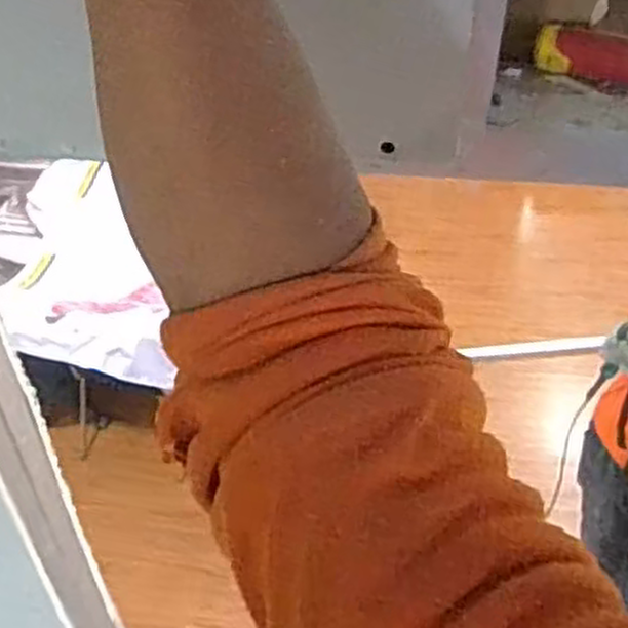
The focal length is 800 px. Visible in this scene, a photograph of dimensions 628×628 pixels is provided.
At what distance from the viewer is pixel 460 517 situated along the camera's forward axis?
241 mm

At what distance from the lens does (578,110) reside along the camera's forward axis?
0.43 metres

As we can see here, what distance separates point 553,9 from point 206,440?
335 mm

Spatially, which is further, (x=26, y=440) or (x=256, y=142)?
(x=26, y=440)

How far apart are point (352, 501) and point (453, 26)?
24.7cm

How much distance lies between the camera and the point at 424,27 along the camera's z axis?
384 millimetres

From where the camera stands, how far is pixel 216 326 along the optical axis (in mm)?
296

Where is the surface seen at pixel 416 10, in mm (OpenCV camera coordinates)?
(51, -149, 376)

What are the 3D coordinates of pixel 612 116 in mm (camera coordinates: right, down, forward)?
(164, -109, 431)

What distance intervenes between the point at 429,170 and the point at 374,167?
3.1 cm

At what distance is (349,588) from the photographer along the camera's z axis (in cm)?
23.3

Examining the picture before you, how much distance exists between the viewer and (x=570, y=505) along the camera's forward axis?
2410 millimetres

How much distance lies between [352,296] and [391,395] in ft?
0.13

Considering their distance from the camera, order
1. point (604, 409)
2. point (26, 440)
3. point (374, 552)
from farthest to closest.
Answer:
point (604, 409), point (26, 440), point (374, 552)

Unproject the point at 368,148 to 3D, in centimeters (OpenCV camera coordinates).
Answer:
(3.1, -9.3, 43.8)

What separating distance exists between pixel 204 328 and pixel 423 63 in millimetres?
193

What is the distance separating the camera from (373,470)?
0.801 feet

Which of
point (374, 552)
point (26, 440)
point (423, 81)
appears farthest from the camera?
point (26, 440)

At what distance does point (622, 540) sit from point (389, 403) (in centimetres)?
221.2

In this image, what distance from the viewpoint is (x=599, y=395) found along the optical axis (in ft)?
6.95

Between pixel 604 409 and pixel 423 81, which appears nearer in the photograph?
pixel 423 81

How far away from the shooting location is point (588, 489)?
2332 mm
